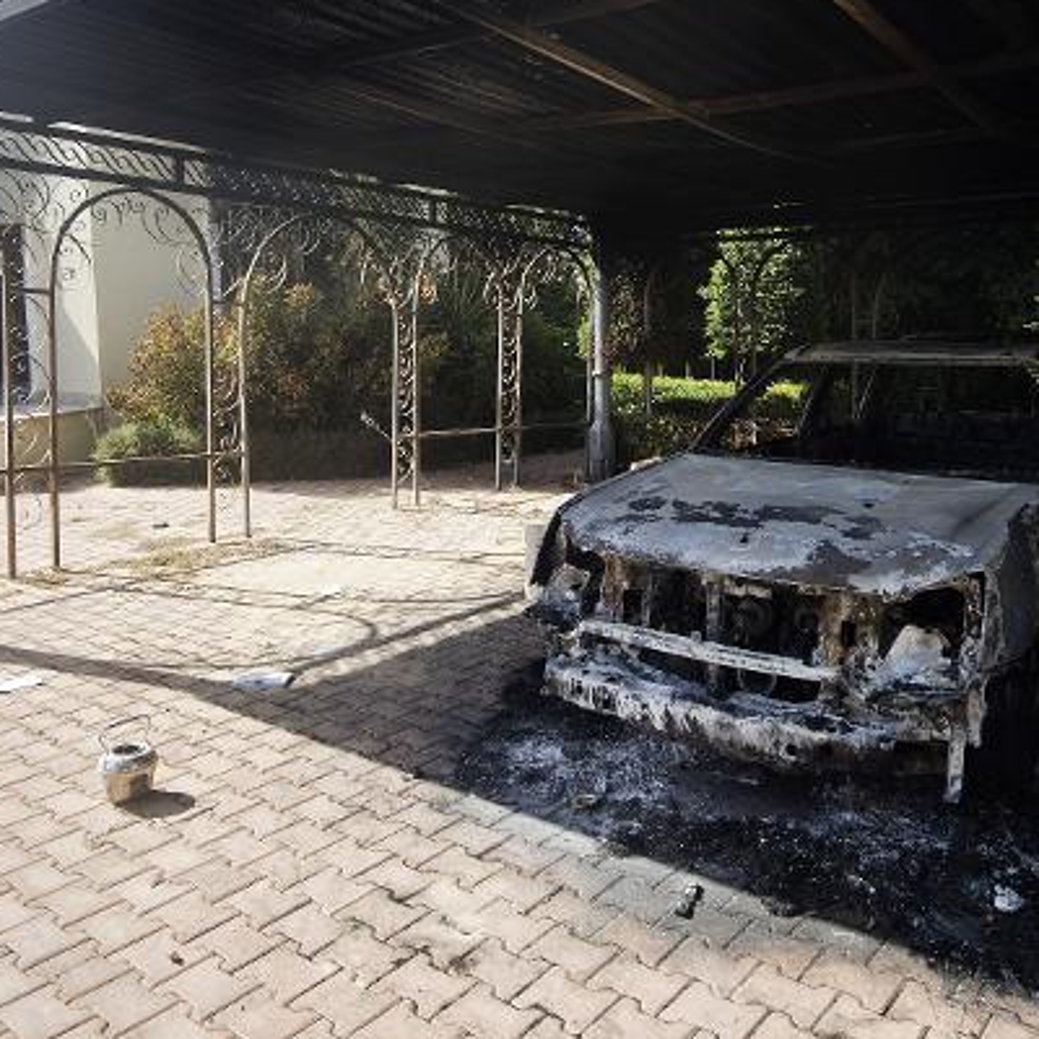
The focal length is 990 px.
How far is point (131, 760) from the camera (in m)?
4.250
